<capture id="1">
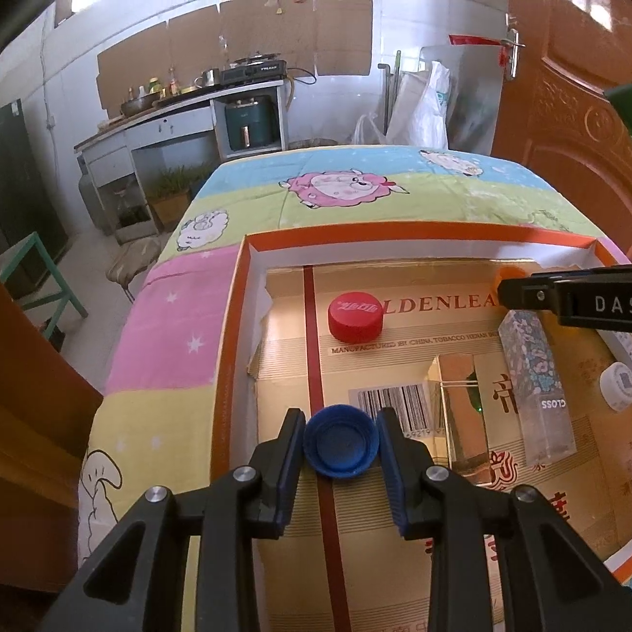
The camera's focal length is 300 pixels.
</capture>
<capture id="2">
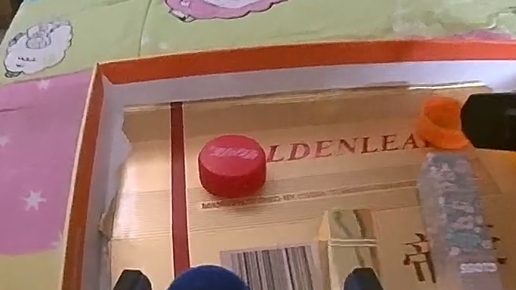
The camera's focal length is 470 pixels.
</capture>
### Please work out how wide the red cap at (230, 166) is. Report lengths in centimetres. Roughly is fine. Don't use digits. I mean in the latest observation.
Three centimetres.

